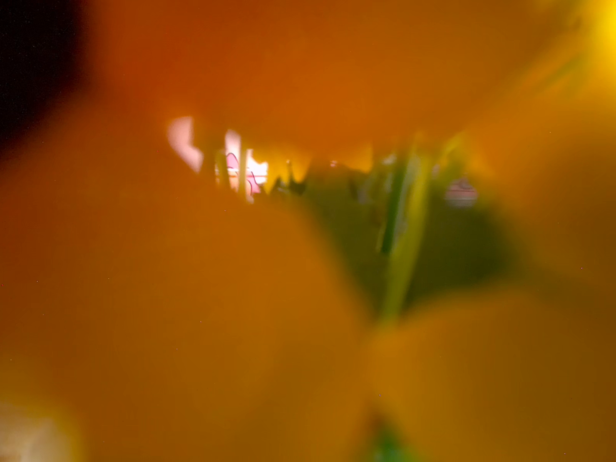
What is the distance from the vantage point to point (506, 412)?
0.234 ft

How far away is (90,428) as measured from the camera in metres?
0.052

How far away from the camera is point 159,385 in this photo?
0.193 ft

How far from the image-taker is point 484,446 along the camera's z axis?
70mm

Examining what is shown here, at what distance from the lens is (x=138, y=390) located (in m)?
0.057

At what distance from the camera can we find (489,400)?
74mm

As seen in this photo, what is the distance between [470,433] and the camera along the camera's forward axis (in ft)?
0.240
